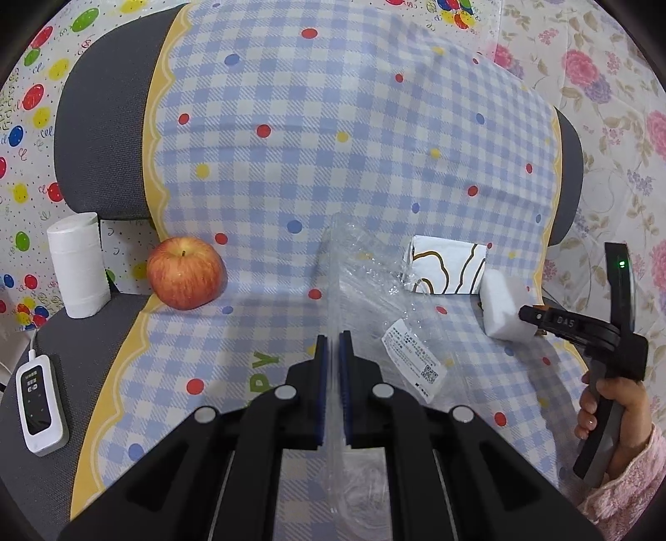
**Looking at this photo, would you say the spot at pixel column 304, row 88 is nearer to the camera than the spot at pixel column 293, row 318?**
yep

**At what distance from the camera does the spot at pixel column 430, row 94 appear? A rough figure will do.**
It's about 21 cm away.

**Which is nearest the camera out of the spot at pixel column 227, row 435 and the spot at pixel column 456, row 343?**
The spot at pixel column 227, row 435 is closest.

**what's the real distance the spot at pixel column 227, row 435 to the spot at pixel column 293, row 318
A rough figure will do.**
That's roughly 19 cm.

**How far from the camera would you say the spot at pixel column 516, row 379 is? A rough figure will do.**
21 cm.

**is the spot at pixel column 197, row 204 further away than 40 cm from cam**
nope

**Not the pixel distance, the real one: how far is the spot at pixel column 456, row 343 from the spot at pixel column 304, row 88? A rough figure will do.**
29 cm

